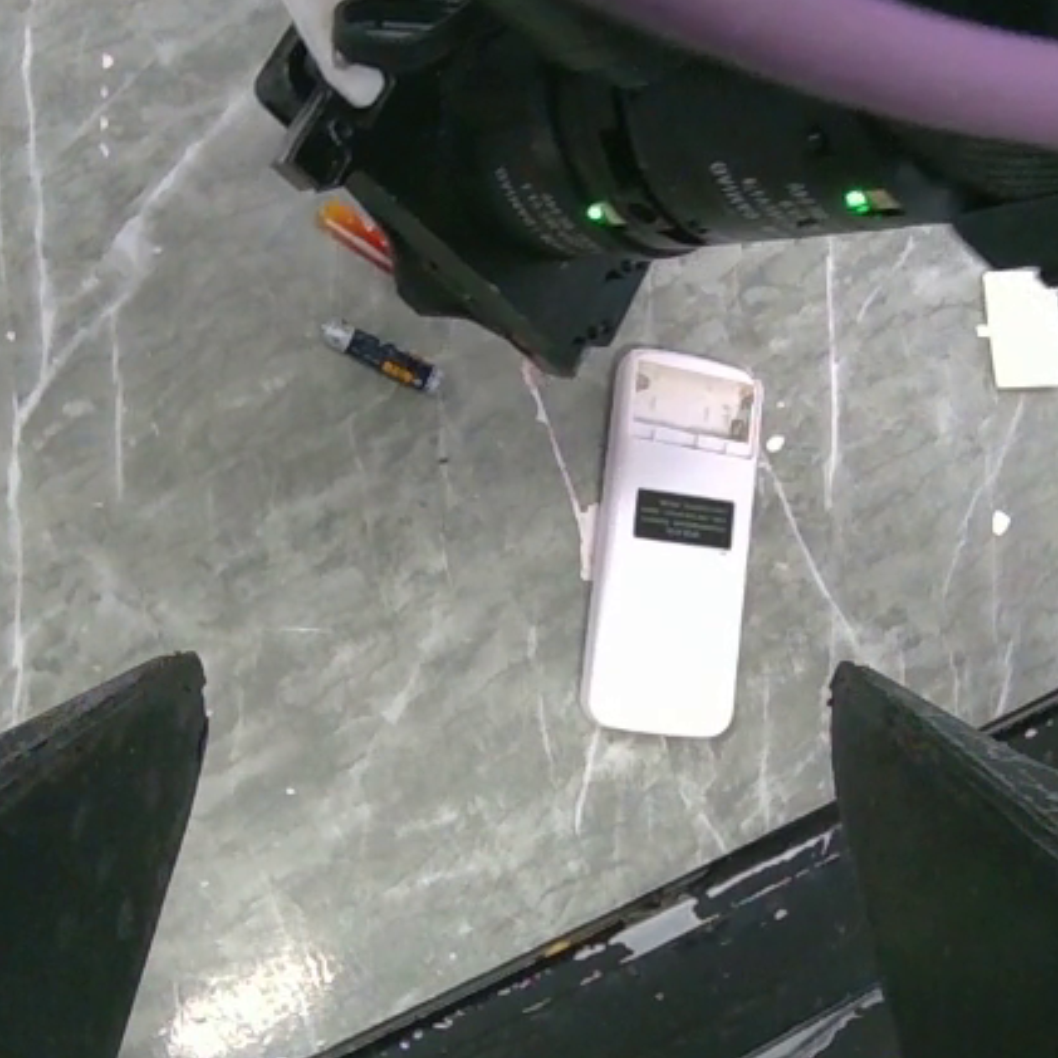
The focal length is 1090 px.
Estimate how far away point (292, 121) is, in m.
0.224
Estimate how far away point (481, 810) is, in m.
0.365
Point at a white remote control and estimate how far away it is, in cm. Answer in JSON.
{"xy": [682, 448], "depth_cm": 38.0}
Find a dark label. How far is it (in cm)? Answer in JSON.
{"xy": [682, 521], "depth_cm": 37.7}
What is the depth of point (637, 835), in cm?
38.2
